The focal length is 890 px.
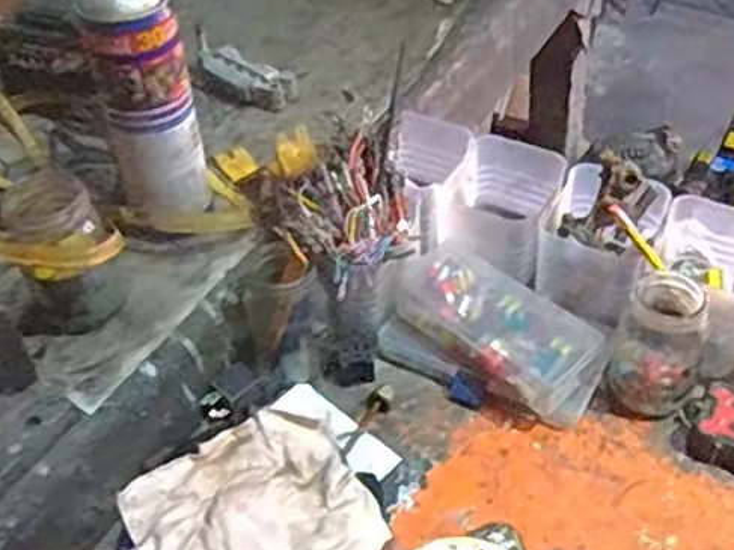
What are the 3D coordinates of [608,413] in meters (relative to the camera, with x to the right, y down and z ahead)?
(0.185, 0.106, 0.674)

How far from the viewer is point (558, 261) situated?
70.7 centimetres

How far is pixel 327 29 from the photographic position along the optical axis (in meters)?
0.97

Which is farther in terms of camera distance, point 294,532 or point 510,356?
point 510,356

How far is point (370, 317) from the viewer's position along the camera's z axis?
714 mm

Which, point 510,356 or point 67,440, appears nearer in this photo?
point 67,440

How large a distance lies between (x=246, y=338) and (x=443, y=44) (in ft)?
1.36

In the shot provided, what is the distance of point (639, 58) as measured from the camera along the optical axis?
191.3 centimetres

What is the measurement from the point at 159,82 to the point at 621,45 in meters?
1.55

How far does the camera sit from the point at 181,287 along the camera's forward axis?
2.258 feet

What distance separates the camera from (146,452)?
633 millimetres

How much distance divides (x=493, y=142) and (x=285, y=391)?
0.29 m

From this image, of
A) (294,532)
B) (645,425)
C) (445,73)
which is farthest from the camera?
(445,73)

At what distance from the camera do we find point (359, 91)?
0.89 metres

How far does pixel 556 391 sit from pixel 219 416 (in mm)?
253

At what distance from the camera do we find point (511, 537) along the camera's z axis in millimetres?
601

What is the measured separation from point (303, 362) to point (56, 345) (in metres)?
0.18

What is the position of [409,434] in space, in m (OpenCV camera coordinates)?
(0.032, 0.119, 0.666)

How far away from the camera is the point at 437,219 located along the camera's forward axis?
2.410ft

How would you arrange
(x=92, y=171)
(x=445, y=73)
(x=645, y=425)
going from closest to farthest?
1. (x=645, y=425)
2. (x=92, y=171)
3. (x=445, y=73)

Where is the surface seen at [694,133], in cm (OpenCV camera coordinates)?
(63.2, -27.4, 167.0)

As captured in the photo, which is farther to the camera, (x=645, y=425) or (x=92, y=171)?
(x=92, y=171)

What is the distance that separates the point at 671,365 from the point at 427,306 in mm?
192
